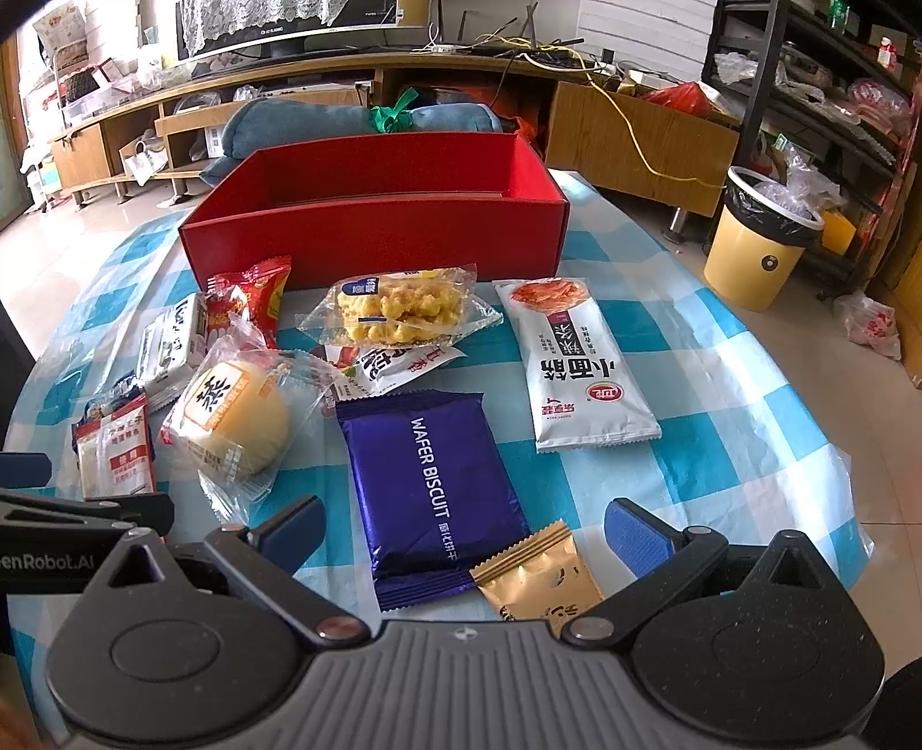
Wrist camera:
Since the open red box seen at x=375, y=243 won't move, the gold sachet seen at x=535, y=577 must go to the left in the image to meet it.
the gold sachet seen at x=535, y=577 is the destination; in depth from the camera, the open red box seen at x=375, y=243 goes closer
In camera directions, the small white packet seen at x=398, y=363 must be moved to the gold sachet seen at x=535, y=577 by 6.7 centimetres to the right, 9.8 centimetres down and 5.5 centimetres back.
The purple wafer biscuit pack seen at x=429, y=491 sits, compared with the long white noodle-snack packet seen at x=582, y=369, to the left in the photo.
The answer for where the small white packet seen at x=398, y=363 is vertically in the image relative to the open red box seen at x=375, y=243 is down.
Toward the purple wafer biscuit pack seen at x=429, y=491, the small white packet seen at x=398, y=363 must move in the image in this vertical direction: down.
In image terms, the vertical direction the long white noodle-snack packet seen at x=582, y=369 must move to reach the gold sachet seen at x=535, y=577 is down.
